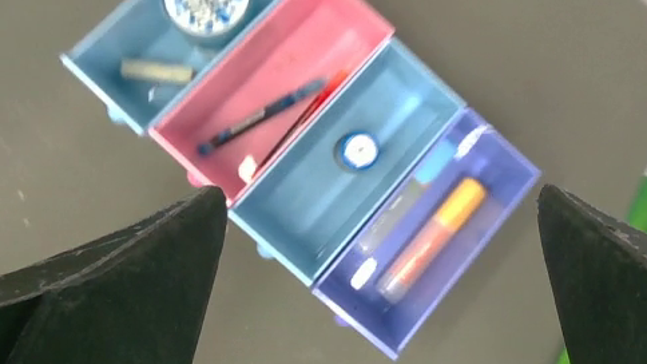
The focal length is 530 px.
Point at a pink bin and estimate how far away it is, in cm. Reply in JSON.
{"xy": [328, 16], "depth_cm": 44.3}
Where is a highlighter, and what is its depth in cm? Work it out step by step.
Position in the image: (435, 237)
Endpoints: (384, 295), (479, 183)
Apparent span = √((479 − 384)² + (295 − 183)²) = 147 px
Actual span ≈ 11.8 cm
Depth = focal length × actual span / apparent span = 530 × 11.8 / 147 = 42.5 cm
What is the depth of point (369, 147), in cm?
37.2
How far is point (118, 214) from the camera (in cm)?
40.9
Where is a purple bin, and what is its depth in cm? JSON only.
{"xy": [501, 170], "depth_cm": 43.3}
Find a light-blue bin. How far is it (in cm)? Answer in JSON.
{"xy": [401, 90], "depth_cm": 44.5}
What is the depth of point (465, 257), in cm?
37.6
